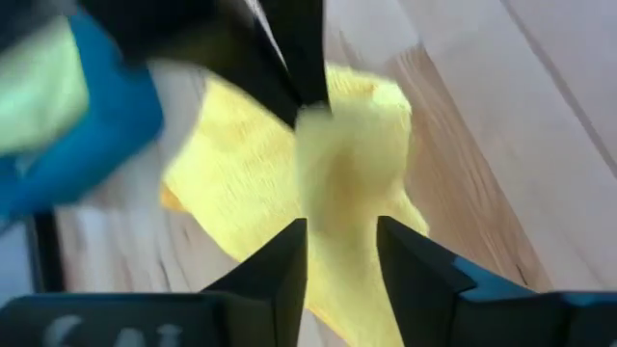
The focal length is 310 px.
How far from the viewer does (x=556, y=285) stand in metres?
0.15

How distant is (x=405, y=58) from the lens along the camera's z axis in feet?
0.62

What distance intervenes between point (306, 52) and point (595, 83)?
147 millimetres

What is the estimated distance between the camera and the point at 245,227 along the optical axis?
0.21m

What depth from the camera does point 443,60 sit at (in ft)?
0.58

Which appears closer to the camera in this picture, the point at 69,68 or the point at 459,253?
the point at 459,253

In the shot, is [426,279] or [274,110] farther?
[274,110]

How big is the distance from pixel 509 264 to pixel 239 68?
0.517 ft

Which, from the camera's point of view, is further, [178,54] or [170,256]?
[170,256]

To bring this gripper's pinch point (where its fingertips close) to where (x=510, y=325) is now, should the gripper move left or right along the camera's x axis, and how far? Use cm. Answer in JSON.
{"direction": "right", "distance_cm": 1.8}

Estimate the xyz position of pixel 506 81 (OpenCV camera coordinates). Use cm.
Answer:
(10.3, -5.0, 16.3)

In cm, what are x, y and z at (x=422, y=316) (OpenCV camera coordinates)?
(2.6, 3.2, 7.2)

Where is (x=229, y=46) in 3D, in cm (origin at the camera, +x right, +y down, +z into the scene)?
(-2.2, -3.5, 8.3)

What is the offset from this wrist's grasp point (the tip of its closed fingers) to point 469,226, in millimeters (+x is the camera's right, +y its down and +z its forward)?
(75, 7, 57)

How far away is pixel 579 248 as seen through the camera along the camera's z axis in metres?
0.14

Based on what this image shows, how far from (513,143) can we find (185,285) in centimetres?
25.0

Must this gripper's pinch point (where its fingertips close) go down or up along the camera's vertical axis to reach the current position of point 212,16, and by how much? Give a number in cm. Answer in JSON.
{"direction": "up", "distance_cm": 5.7}

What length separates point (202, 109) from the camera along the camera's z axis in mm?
239

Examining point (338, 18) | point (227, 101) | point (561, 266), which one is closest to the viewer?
point (561, 266)

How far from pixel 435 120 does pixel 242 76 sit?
0.12 metres

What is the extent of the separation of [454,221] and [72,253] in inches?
14.45

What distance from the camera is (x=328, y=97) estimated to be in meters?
0.11

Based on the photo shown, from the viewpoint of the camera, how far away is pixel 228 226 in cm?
22.0

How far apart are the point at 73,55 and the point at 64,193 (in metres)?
0.13

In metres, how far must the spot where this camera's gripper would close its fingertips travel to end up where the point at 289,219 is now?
0.10

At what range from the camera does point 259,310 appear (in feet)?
0.16

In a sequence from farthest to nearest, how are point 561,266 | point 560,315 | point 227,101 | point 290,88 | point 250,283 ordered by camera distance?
point 227,101, point 561,266, point 290,88, point 250,283, point 560,315
